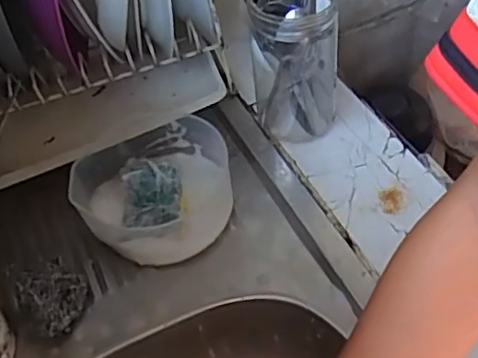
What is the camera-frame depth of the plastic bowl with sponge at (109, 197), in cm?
58.6
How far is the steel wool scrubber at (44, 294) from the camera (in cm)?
53.2
